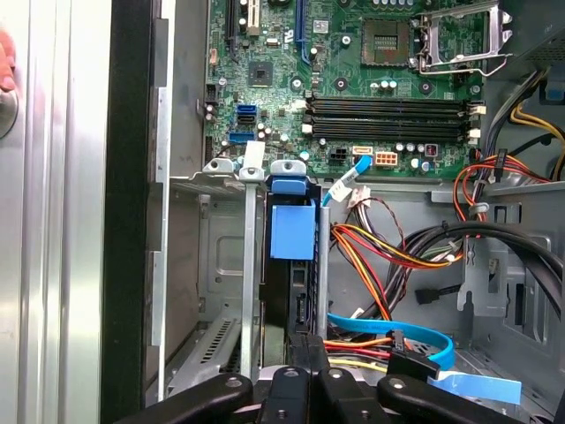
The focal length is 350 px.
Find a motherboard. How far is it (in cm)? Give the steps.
Position in the image: (314, 79)
Endpoints: (206, 89), (481, 89)
Size in pixels = 481 - 206 = 275 px
Real size ≈ 24.0 cm
Depth = focal length · real size / size in pixels = 350 · 24.0 / 275 = 30.5 cm
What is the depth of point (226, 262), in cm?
32.3
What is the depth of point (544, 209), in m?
0.225
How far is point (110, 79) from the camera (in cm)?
15.5
